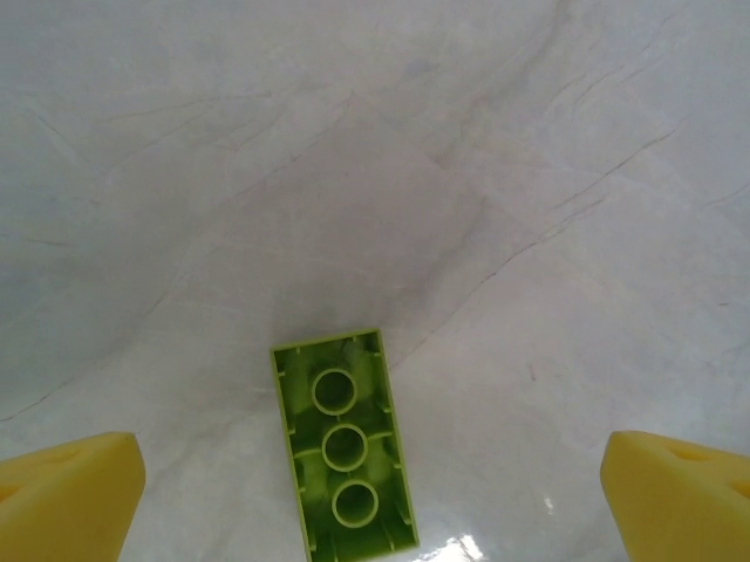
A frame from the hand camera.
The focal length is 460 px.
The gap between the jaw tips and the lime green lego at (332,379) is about 4.2 centimetres.
